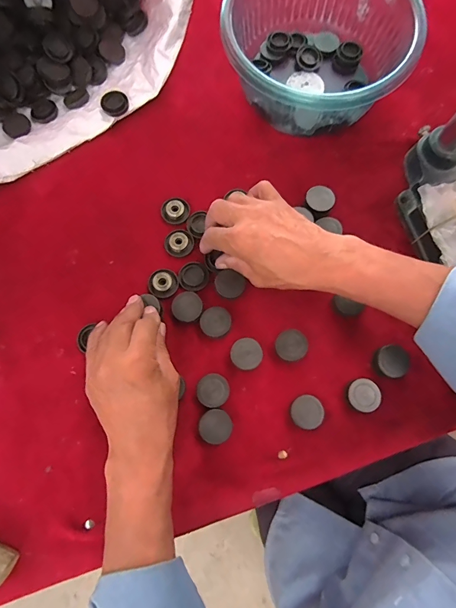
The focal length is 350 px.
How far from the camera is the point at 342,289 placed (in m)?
0.308

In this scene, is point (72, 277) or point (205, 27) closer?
point (72, 277)

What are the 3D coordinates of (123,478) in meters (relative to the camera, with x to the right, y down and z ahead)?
(-0.086, 0.144, 0.291)

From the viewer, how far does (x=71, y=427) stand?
0.364m

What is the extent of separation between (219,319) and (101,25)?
1.381 feet

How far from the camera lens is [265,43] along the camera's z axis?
0.460m

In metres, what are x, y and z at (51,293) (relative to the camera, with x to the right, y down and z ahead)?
(-0.200, -0.012, 0.401)

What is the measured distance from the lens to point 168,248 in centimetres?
40.1

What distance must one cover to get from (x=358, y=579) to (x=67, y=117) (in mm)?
634

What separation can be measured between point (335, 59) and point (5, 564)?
661mm

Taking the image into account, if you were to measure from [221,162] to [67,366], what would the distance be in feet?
0.972

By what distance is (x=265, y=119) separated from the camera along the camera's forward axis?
0.440 m

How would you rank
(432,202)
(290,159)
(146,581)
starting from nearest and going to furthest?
(146,581)
(432,202)
(290,159)

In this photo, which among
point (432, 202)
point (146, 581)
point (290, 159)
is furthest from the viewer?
point (290, 159)

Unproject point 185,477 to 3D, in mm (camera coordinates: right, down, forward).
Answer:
(-41, 170, 347)

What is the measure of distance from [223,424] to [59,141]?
38.1cm

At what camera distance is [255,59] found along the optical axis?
468 millimetres

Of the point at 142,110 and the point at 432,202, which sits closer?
the point at 432,202

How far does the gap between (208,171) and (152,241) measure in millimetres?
113

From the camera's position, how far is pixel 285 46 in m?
0.459

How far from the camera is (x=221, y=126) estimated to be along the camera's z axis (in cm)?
44.5

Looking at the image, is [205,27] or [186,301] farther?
[205,27]

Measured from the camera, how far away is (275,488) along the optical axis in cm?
35.0
